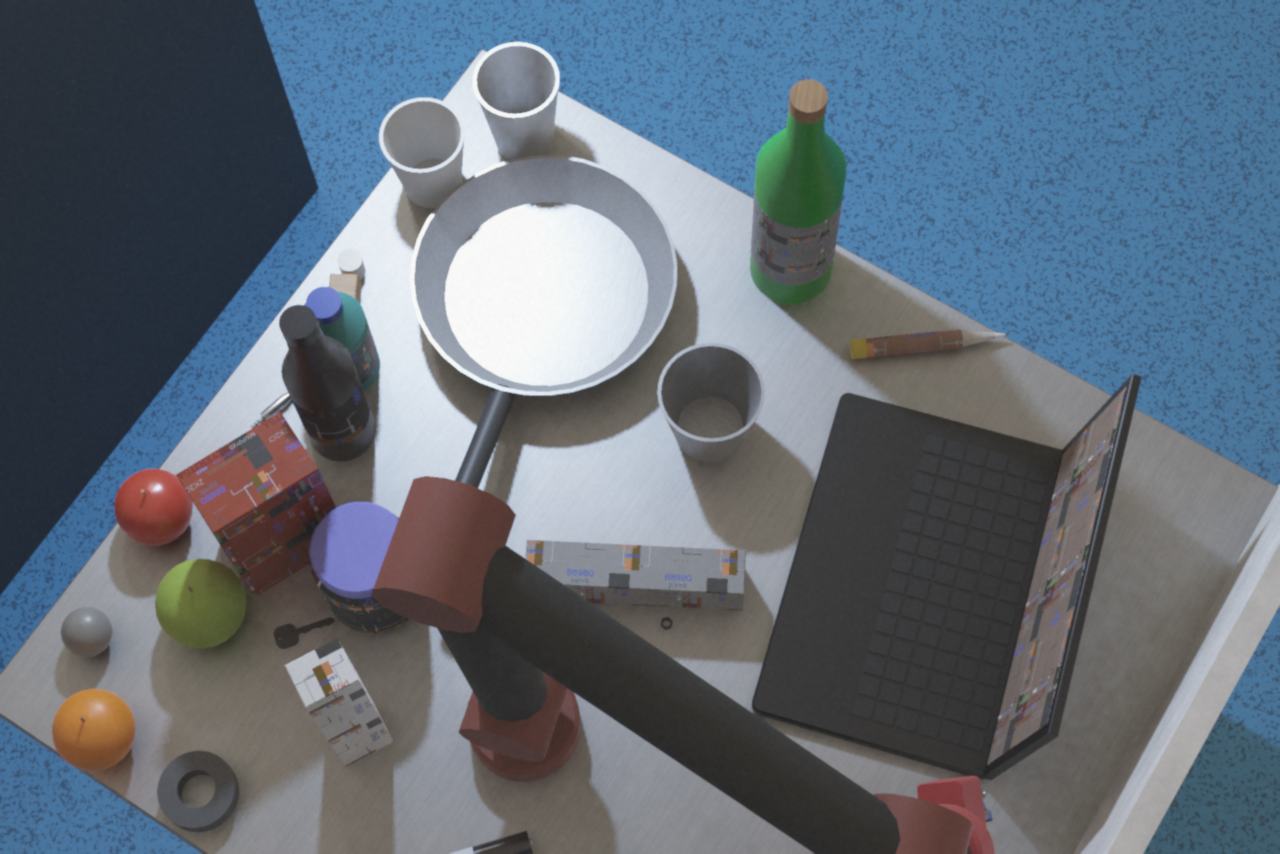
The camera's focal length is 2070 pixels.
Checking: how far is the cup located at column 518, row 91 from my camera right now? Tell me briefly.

Approximately 1.94 metres.

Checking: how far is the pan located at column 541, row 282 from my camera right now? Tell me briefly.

Approximately 1.90 metres.

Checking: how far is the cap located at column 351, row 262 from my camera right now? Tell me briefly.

Approximately 1.89 metres.

